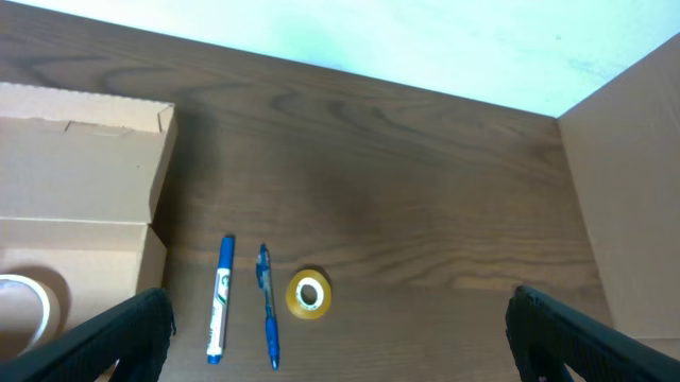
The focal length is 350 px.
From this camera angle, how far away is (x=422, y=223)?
0.515 meters

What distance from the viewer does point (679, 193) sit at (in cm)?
47.1

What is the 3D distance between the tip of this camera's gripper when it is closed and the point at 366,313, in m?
0.370

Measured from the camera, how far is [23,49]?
0.465 m

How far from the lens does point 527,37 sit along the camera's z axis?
1.704ft

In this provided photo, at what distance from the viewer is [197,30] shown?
1.728 ft

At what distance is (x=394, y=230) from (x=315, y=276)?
139 millimetres

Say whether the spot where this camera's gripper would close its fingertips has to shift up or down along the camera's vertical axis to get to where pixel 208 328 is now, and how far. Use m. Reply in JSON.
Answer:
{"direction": "down", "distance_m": 0.123}

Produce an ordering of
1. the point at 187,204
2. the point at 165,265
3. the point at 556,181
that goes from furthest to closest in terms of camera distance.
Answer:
the point at 556,181, the point at 187,204, the point at 165,265

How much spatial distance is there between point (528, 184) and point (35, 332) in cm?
70.3

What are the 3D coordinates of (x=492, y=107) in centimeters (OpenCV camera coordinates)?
(29.6, -15.6, 65.3)

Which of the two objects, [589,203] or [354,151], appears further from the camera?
[589,203]

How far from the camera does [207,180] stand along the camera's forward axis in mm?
459

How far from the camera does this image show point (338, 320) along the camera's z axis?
42.9 centimetres

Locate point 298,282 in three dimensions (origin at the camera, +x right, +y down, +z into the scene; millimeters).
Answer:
(-48, 115, 423)

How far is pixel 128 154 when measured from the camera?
0.372 m

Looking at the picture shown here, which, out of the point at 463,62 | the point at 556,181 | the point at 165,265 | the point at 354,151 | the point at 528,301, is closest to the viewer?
the point at 528,301

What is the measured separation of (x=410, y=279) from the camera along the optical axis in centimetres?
47.4

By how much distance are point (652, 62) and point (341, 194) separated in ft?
1.714

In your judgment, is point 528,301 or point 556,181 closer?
point 528,301

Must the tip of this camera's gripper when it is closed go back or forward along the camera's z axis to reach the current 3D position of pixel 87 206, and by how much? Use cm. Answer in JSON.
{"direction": "forward", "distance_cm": 22.7}

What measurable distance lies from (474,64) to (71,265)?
0.631 meters

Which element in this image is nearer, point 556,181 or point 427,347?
point 427,347

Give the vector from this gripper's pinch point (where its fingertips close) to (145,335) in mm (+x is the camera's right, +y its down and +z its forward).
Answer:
(-46, 1, -12)

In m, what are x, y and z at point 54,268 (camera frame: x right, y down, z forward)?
(-0.309, 0.087, 0.374)

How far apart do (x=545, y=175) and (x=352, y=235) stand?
393 mm

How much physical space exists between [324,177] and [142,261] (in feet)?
0.856
